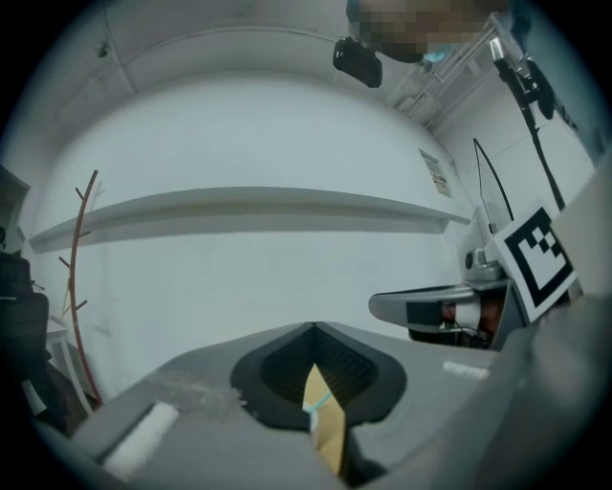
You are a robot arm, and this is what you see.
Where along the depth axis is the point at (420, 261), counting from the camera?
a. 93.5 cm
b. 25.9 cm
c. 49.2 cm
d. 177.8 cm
a.
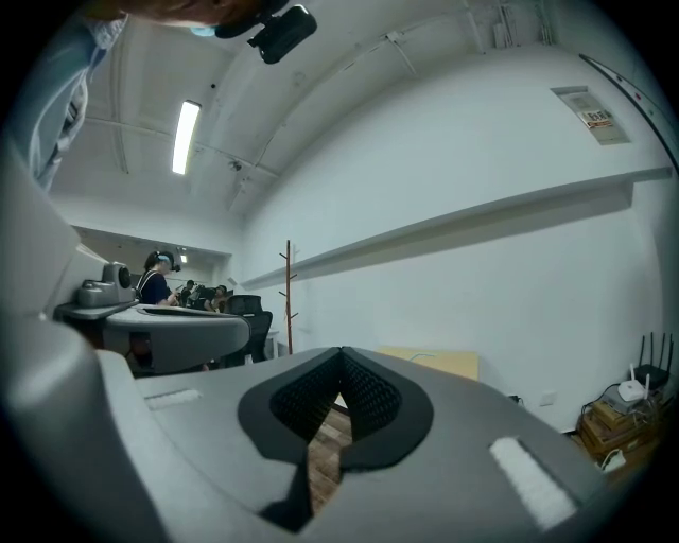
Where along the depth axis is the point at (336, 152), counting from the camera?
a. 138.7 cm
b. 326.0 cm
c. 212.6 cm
a.
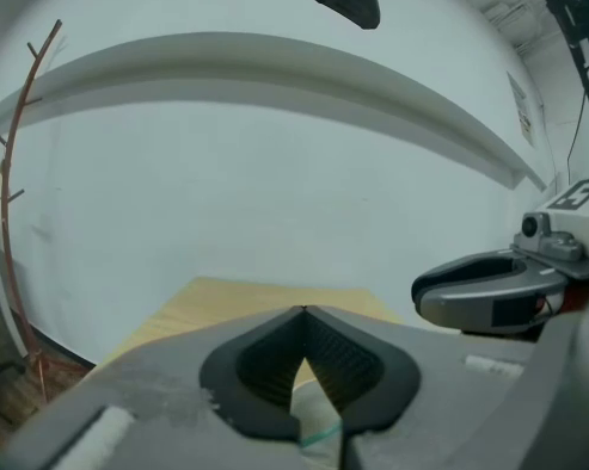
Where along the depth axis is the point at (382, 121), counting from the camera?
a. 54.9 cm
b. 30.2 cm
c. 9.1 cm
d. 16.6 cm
a.
